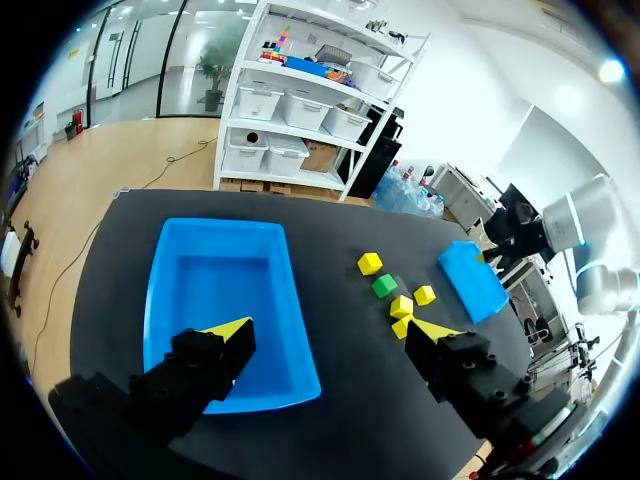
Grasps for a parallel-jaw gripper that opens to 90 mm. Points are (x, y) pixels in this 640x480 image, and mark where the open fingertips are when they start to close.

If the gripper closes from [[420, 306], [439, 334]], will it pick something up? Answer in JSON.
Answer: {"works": false, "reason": "finger_hits_object"}

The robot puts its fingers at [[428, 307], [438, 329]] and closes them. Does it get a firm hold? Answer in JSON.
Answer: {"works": false, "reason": "misses"}

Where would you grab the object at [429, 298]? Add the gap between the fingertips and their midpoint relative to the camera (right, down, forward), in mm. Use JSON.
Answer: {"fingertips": [[417, 285], [427, 311]], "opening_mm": 64, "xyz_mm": [195, 113, 405]}

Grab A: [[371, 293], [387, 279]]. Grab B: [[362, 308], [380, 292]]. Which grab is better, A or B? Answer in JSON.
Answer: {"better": "A", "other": "finger_hits_object"}

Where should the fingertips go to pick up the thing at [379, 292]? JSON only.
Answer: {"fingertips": [[373, 279], [385, 300]]}

